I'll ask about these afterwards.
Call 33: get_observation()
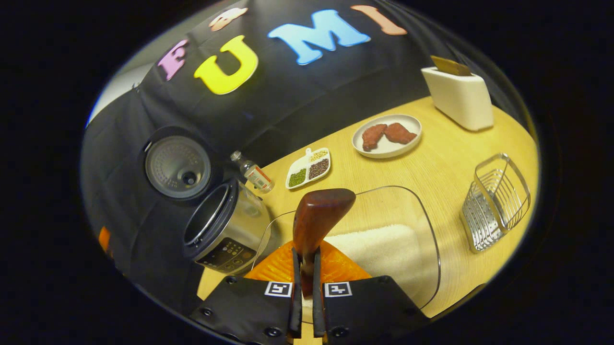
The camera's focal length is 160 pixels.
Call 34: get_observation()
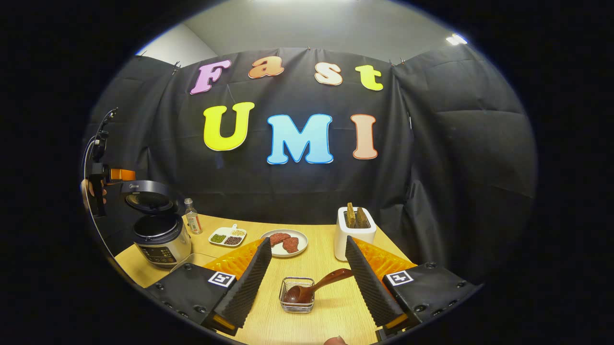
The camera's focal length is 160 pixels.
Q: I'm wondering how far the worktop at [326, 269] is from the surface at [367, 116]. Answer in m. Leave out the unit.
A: 0.945
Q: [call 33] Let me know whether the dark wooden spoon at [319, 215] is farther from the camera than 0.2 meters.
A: no
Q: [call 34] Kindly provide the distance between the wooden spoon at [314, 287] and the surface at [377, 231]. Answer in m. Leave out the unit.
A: 0.529
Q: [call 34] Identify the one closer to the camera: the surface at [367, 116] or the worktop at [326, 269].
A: worktop at [326, 269]
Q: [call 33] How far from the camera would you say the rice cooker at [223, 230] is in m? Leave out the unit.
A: 0.218
